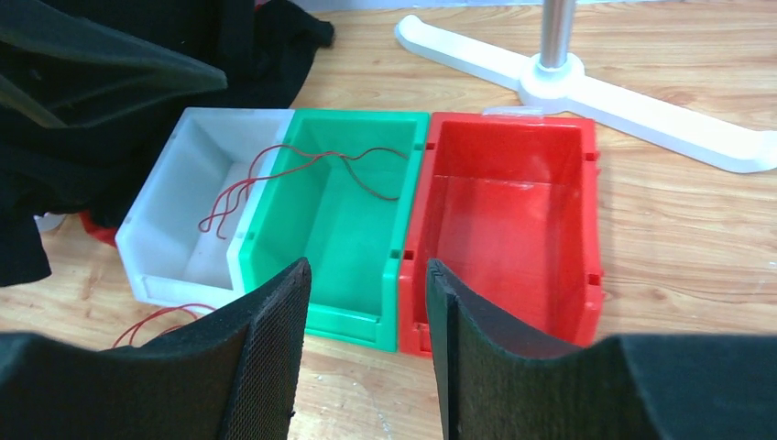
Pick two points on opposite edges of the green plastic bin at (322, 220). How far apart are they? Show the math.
True span ~ 18.1 cm
Edges: (313, 333), (345, 111)
Span in the image = sqrt((345 - 313)**2 + (333 - 111)**2) = 224 px
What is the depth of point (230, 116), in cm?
36.4
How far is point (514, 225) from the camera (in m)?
0.338
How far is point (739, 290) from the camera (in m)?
0.282
